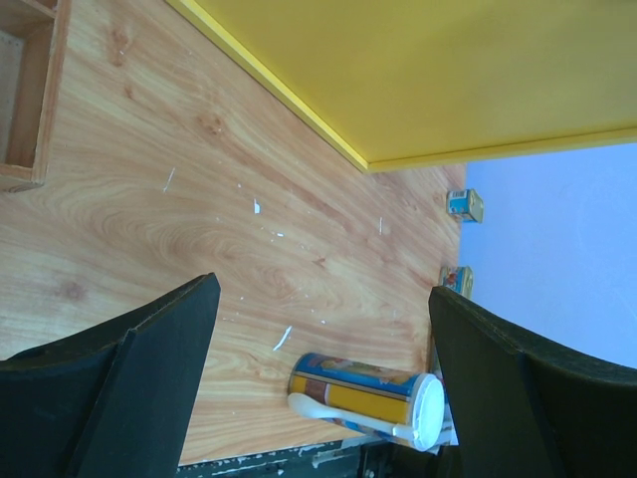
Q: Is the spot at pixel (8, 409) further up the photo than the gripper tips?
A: No.
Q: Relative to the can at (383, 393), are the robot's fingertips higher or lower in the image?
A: Higher.
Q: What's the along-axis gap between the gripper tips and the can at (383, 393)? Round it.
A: Around 0.04 m.
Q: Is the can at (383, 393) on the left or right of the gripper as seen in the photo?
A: Right.
